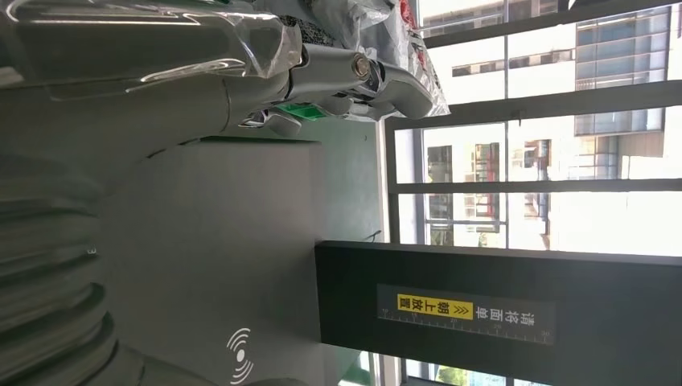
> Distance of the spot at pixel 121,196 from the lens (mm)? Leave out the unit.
232
